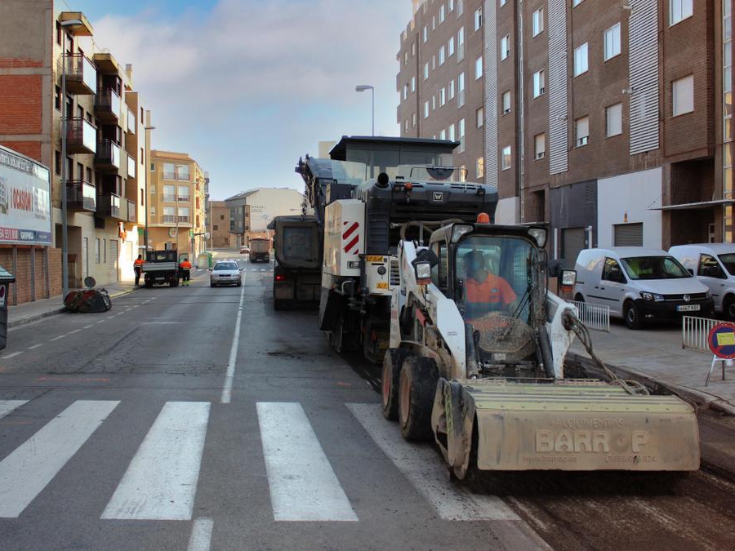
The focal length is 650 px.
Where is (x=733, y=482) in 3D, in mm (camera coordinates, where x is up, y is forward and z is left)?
(-1683, 5429, -2965)

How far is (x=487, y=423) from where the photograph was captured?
460 cm

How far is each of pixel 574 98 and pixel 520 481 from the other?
25.6m

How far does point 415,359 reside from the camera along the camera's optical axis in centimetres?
620

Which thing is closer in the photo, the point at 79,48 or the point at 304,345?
the point at 304,345

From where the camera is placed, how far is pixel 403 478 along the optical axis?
5.32 meters

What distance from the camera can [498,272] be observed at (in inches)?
250

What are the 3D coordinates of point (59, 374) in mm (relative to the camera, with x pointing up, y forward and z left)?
(-1543, 9963, 4808)

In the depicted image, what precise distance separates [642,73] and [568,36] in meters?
5.80

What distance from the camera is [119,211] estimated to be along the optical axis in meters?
40.0

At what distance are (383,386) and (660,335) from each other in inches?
368

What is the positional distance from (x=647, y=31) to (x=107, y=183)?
31961 millimetres

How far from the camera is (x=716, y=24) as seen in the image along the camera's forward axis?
19851 millimetres

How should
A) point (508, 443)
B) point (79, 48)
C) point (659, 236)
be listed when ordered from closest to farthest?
point (508, 443)
point (659, 236)
point (79, 48)

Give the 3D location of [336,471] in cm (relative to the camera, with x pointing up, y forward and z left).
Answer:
(-164, 545, 27)

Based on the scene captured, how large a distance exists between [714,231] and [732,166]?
2.45 metres

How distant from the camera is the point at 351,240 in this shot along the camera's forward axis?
10.1 meters

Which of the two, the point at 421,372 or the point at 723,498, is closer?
the point at 723,498

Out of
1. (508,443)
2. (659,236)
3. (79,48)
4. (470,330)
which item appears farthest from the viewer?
(79,48)

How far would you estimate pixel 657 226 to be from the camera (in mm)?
22643

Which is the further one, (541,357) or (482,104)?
(482,104)

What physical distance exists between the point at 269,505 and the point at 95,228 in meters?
37.6

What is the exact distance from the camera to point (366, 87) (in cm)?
3450
